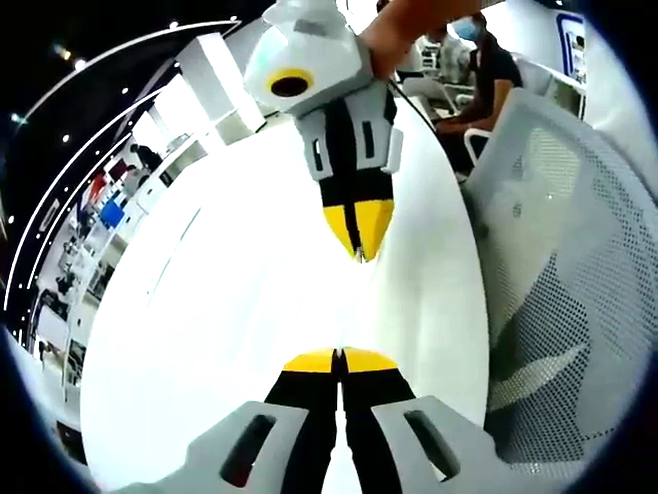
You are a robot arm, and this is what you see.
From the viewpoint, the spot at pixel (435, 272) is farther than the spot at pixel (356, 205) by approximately 2 in.
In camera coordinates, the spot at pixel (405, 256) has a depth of 9 in.
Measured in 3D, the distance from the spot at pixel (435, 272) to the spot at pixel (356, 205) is 4 in.
